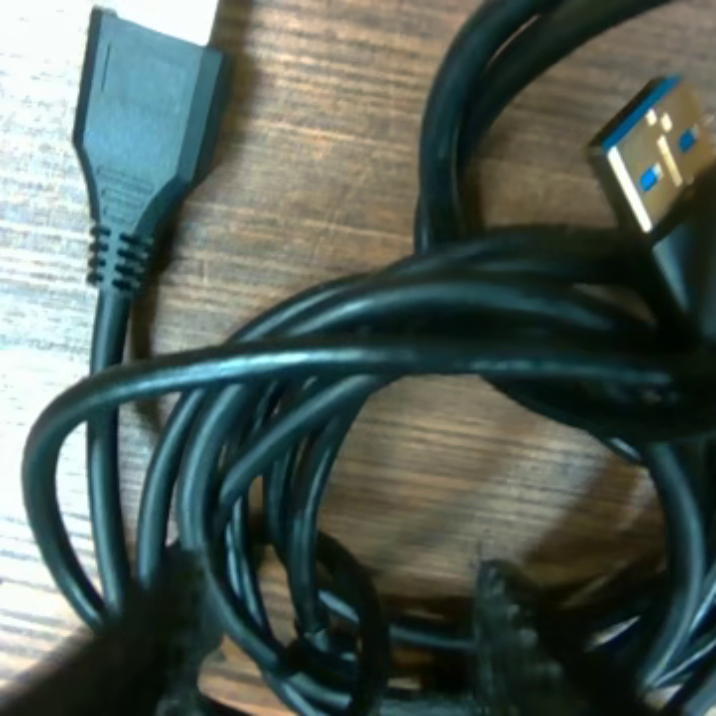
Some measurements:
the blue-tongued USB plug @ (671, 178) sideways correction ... right 4 cm
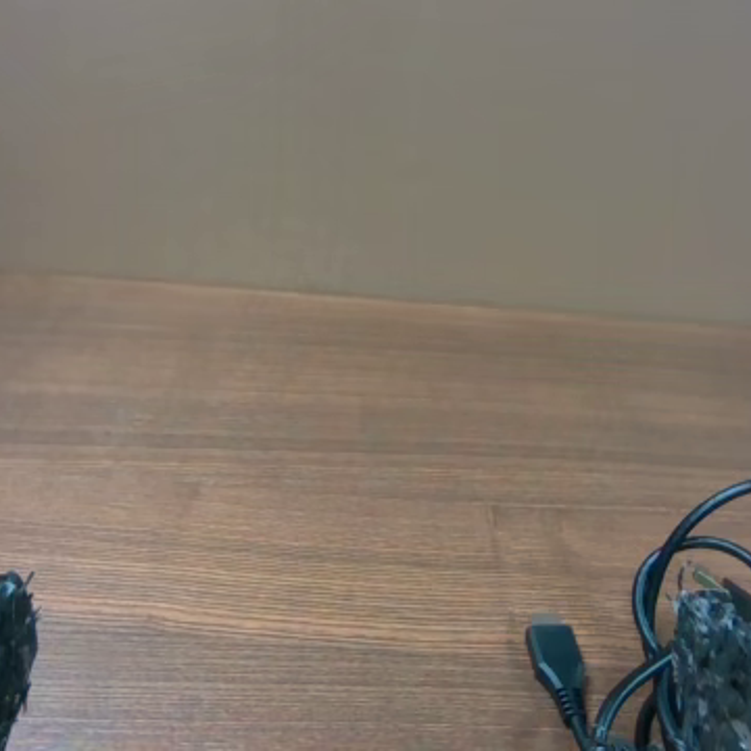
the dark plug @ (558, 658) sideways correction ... right 8 cm
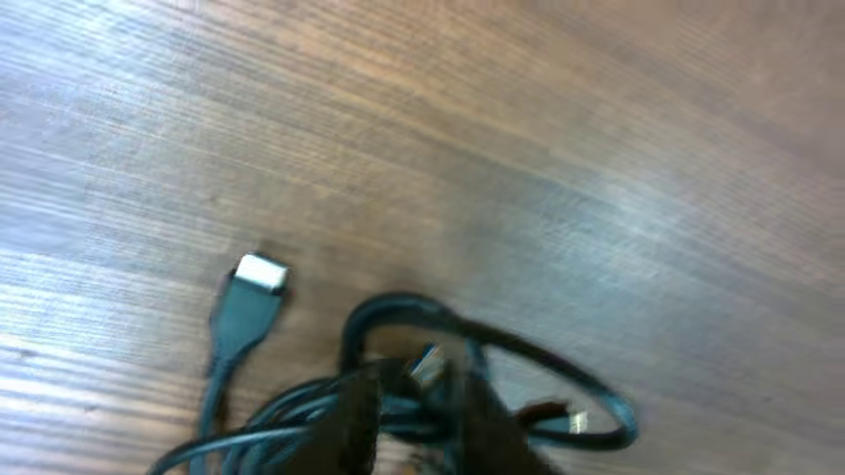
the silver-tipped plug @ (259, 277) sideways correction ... left 6 cm
